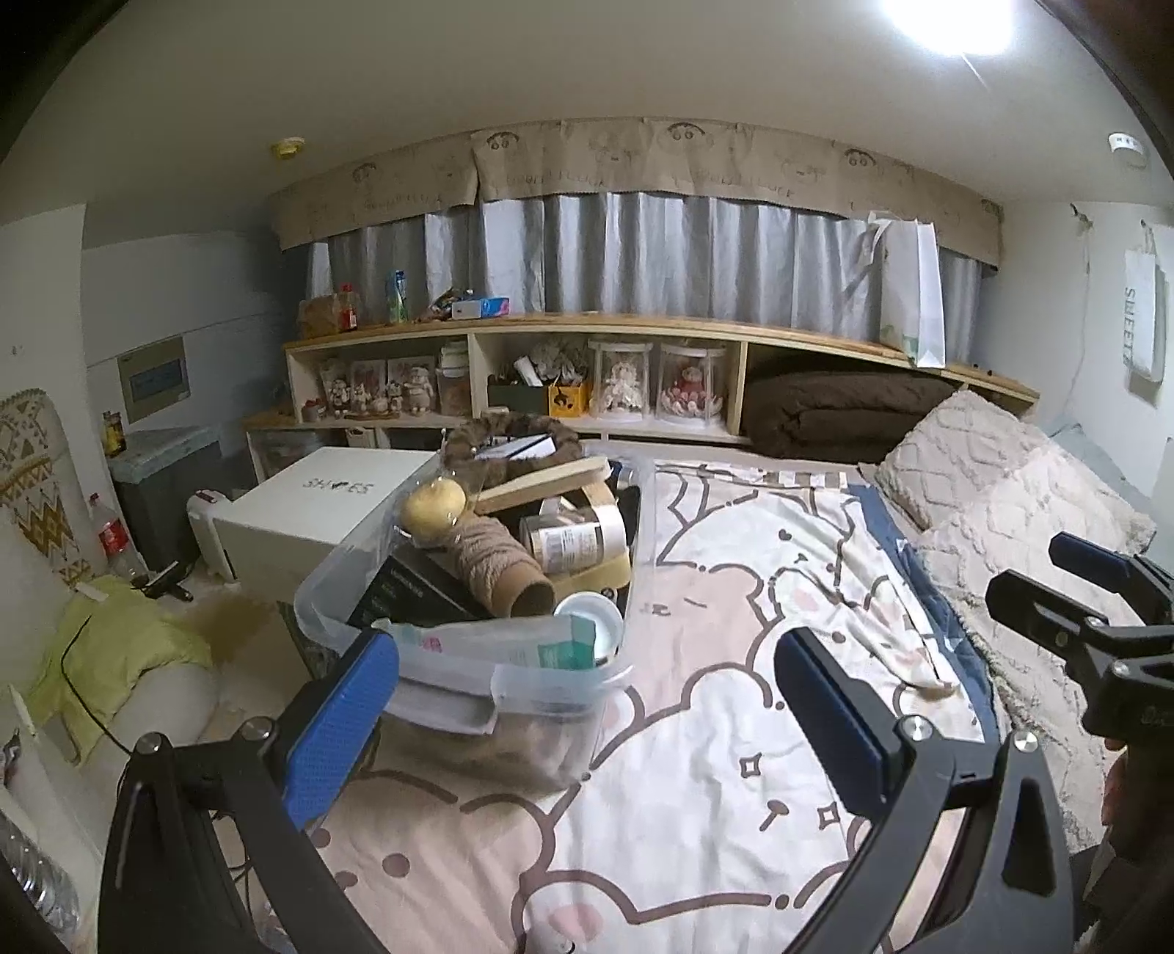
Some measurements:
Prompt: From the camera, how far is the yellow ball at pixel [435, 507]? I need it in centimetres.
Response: 36.1 centimetres from the camera.

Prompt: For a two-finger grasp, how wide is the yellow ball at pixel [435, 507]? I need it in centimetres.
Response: Something like 6.0 centimetres.

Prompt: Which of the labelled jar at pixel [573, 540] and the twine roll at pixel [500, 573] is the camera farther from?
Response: The labelled jar is the farther one.

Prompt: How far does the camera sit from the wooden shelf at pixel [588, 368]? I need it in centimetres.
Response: Depth: 120.1 centimetres.

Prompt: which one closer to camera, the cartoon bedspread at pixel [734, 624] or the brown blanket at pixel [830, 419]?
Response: The cartoon bedspread, I think.

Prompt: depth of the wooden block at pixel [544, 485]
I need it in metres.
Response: Estimated at 0.397 metres.

